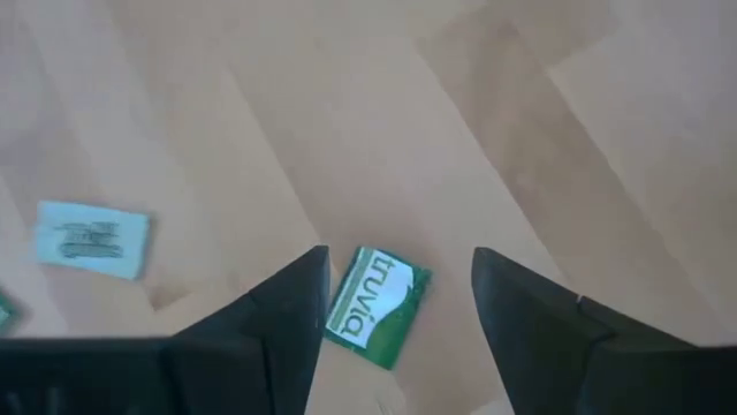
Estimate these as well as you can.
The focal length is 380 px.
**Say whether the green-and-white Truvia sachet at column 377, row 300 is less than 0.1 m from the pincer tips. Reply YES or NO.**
YES.

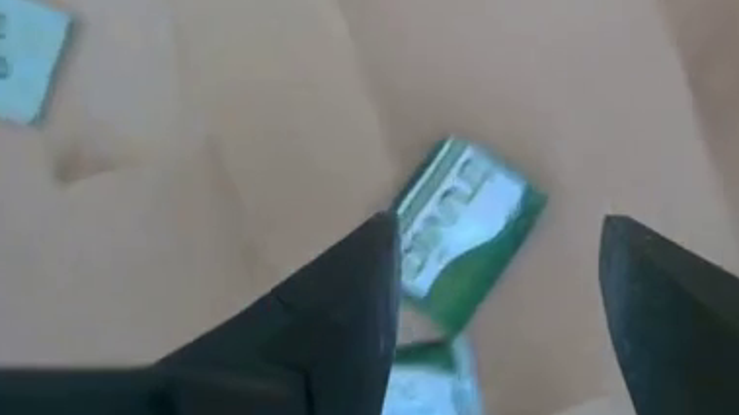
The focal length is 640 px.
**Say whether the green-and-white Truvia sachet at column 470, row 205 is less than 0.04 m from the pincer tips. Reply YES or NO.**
NO.

